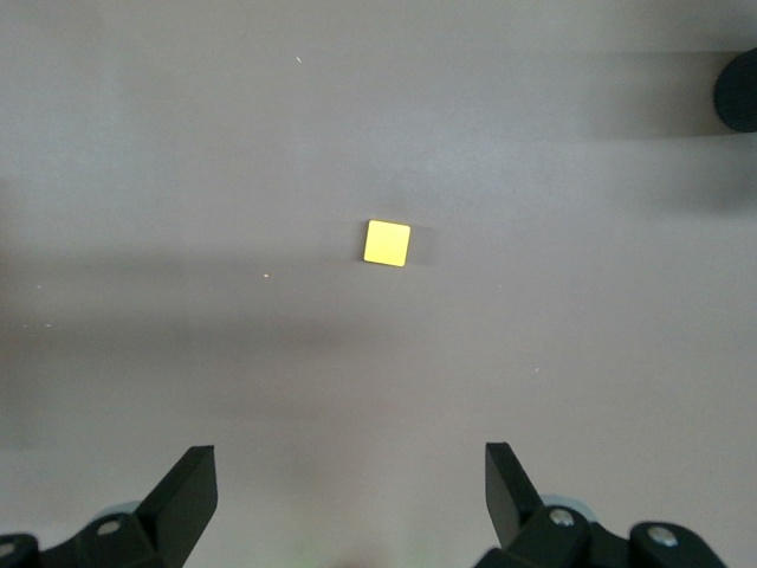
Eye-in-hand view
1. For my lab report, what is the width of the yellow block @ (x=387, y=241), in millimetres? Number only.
48
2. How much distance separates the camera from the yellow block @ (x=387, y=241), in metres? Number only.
0.553
